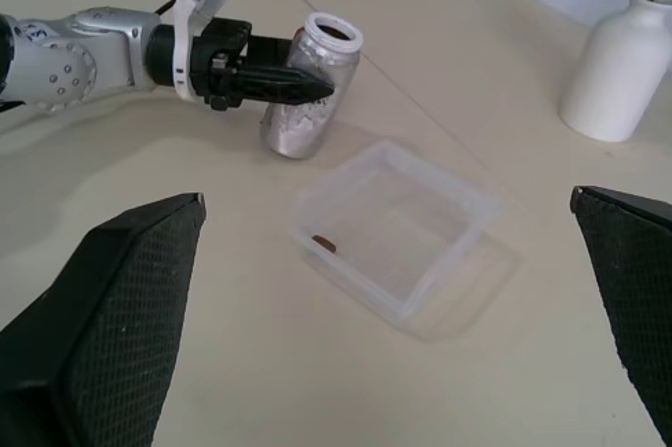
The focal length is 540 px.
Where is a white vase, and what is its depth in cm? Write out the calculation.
Position in the image: (628, 52)
Endpoints: (591, 136), (651, 2)
Apparent size = sqrt((651 - 591)^2 + (136 - 2)^2) = 147 px
Physical size: about 13.9 cm
Depth = focal length * physical size / apparent size = 540 * 13.9 / 147 = 51.1 cm
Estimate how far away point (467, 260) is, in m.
0.39
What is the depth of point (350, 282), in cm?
35.9
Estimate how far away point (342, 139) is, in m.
0.49
